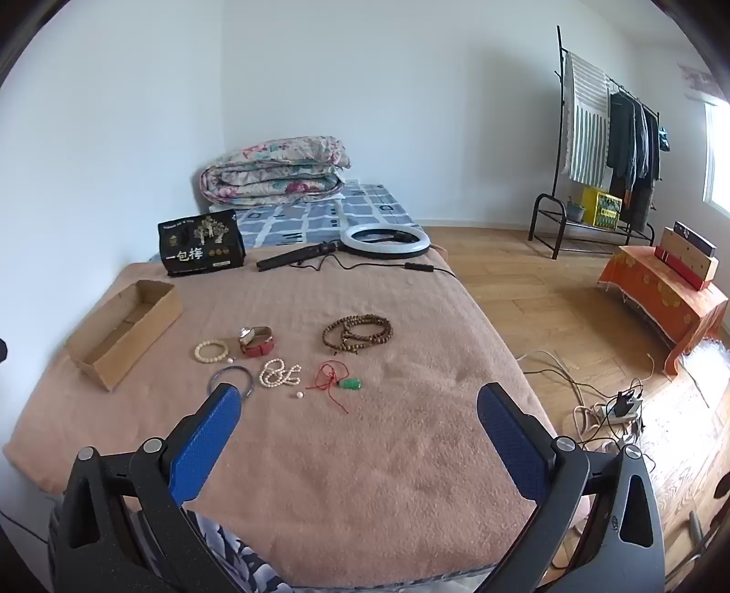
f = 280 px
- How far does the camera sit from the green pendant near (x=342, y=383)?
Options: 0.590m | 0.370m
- 0.370m
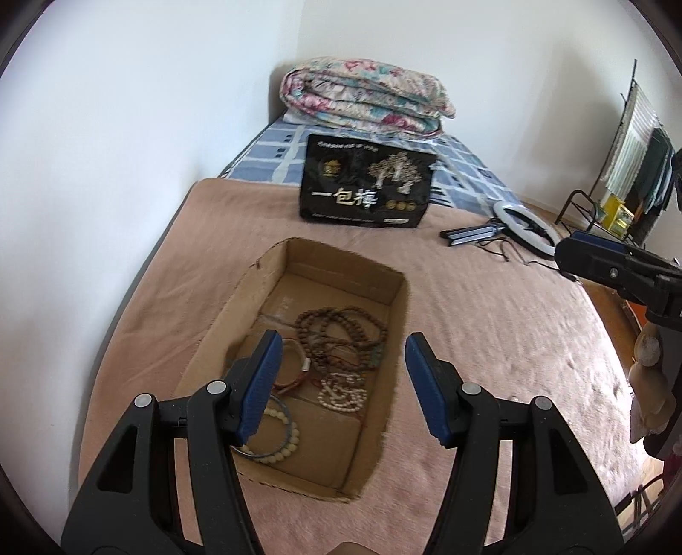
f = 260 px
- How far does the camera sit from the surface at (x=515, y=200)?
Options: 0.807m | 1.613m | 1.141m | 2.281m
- 0.807m
